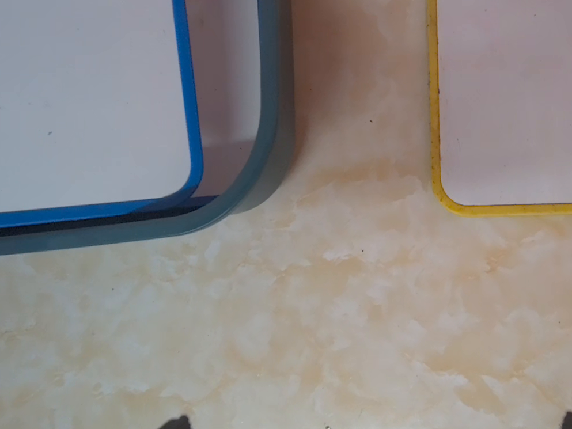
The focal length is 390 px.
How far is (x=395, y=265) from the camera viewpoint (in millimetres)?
220

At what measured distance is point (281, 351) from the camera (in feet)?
0.782

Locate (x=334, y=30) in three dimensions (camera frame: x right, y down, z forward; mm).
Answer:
(32, -106, 241)

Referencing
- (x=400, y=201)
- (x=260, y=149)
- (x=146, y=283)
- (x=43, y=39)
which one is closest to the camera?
(x=260, y=149)

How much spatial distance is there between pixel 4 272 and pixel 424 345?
28.3cm

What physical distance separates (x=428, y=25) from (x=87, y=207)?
199 millimetres

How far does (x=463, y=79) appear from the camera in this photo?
21.1 centimetres

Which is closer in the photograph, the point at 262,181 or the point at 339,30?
the point at 262,181

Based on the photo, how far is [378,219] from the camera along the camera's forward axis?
0.737 ft

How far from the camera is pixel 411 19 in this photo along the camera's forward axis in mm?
226

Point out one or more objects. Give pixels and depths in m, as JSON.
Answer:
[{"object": "table", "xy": [355, 309], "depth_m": 0.225}]

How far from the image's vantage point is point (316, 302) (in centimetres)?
23.3

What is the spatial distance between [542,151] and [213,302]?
0.214 meters

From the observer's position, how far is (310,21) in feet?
0.810

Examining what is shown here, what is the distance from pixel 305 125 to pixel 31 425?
25.7 centimetres

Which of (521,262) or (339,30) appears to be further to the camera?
(339,30)

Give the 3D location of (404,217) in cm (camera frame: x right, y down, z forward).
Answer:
(7.1, 0.2, 22.0)

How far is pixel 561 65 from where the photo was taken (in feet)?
0.636
